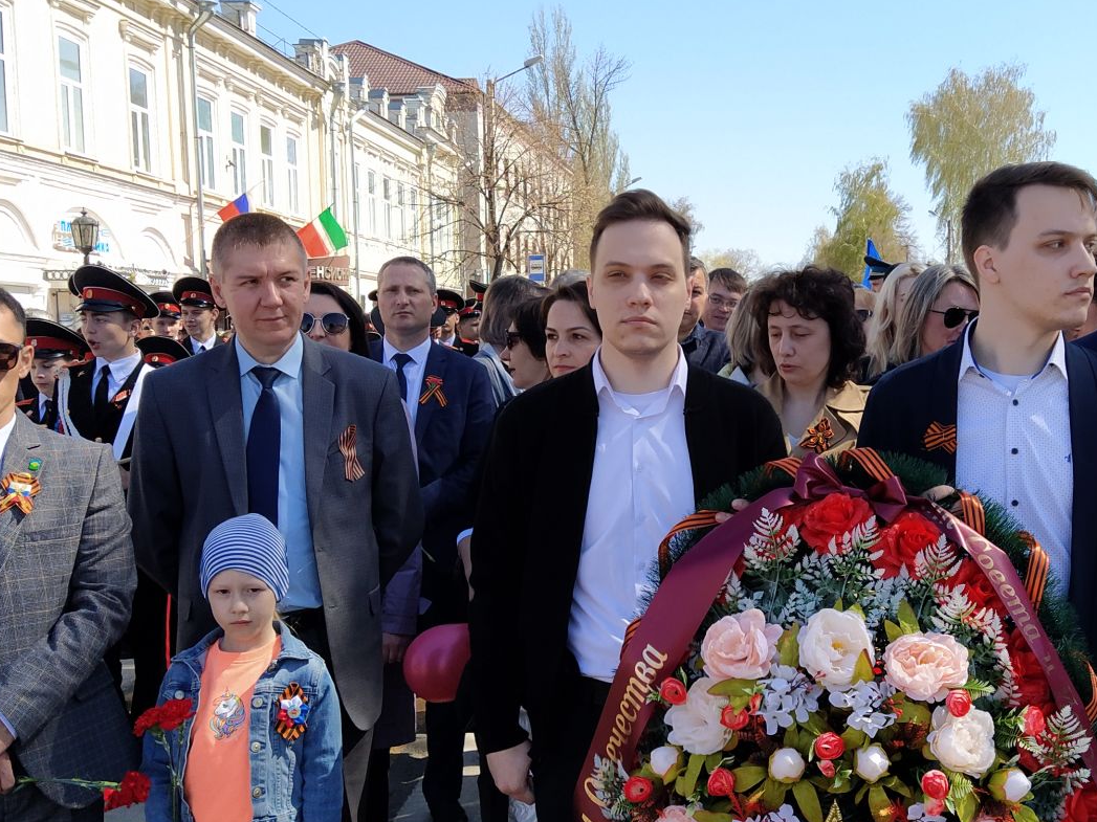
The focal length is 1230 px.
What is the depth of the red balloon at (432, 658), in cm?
363.5
